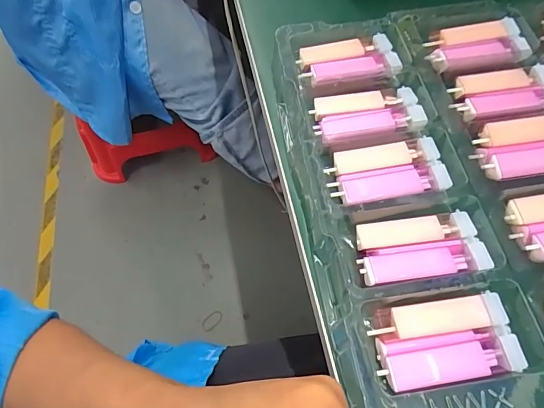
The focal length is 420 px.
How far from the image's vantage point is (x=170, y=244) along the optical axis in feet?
3.73

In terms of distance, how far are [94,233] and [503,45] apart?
1.10 m

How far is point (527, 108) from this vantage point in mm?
289

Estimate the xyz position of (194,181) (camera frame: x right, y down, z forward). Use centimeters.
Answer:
(-22.2, -6.4, 120.3)

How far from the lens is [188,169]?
3.985ft

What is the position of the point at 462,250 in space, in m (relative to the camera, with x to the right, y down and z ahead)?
(0.108, 0.026, 0.240)

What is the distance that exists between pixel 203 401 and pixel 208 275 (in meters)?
0.92

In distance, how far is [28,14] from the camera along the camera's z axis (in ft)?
2.32

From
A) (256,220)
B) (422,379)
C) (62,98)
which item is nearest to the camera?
(422,379)

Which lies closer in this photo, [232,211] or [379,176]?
[379,176]

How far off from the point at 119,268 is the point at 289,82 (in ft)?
3.14

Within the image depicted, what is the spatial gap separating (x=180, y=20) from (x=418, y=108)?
2.160ft

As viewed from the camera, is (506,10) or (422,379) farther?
(506,10)

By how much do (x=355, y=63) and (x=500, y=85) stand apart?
105 millimetres

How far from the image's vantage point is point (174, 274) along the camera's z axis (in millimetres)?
1113

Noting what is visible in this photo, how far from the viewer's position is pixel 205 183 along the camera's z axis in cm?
120.2

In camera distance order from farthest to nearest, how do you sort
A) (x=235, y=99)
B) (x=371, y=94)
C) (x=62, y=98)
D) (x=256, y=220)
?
(x=256, y=220)
(x=62, y=98)
(x=235, y=99)
(x=371, y=94)

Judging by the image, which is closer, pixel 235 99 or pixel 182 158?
pixel 235 99

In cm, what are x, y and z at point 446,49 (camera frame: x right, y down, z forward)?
(13.4, -11.8, 32.2)

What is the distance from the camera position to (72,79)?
0.83 meters

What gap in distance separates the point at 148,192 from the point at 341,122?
1000mm

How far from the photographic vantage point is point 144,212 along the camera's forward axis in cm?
118.4

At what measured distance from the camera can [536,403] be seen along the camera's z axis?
0.629 feet
